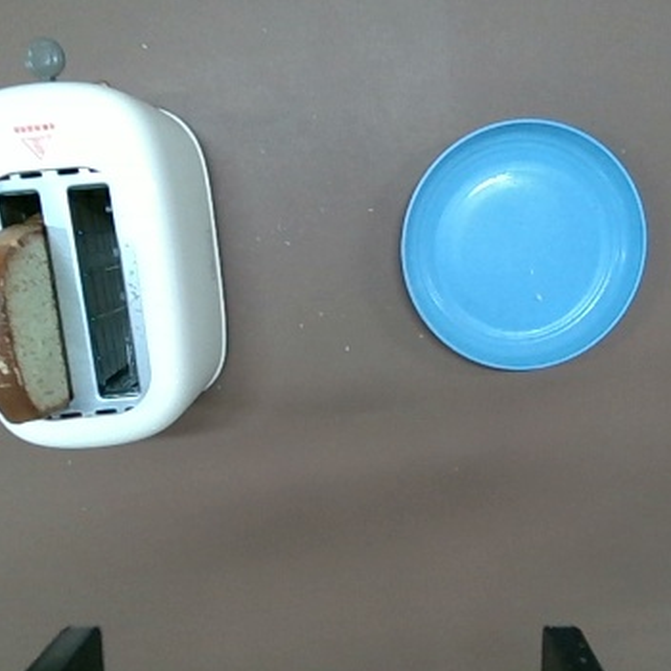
1. If this photo were placed immediately to the right of another photo, would the toaster be closer to the join than to this photo's outer edge?
Yes.
2. To centre the blue plate near (x=526, y=232), which direction would be productive to pan, right or left?
Right.
